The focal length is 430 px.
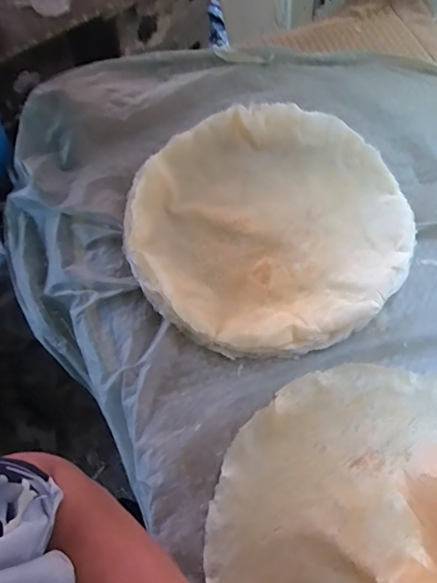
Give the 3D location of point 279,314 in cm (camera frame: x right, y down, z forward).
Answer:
(7.1, 2.7, 49.9)

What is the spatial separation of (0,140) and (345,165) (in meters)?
0.530

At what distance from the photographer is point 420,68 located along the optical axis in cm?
71.6

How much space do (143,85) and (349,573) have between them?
693mm

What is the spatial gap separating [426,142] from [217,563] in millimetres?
614

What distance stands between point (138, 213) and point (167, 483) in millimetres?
317

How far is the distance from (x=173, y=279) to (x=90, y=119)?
31.4 centimetres

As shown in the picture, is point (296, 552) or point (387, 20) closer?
point (296, 552)

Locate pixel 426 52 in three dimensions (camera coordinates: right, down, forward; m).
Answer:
(0.359, -0.413, 0.743)

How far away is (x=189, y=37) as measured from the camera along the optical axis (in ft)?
3.765

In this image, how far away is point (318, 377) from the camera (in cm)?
47.9

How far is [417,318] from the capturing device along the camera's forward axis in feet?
1.670

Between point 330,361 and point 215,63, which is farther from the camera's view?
point 215,63

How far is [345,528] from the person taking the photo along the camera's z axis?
41.4 centimetres

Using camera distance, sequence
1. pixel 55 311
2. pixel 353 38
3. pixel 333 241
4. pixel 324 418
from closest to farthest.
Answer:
pixel 324 418
pixel 333 241
pixel 55 311
pixel 353 38

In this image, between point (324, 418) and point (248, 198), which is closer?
point (324, 418)

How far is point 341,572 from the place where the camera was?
40.0 cm

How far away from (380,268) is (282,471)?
0.256m

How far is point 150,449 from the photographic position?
45.6 cm

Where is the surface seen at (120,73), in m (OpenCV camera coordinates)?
(-0.157, -0.351, 0.691)

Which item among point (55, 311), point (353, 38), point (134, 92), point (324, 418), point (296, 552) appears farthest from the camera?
point (353, 38)

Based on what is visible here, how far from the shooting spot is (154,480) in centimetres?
44.3

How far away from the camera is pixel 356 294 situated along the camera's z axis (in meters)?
0.498
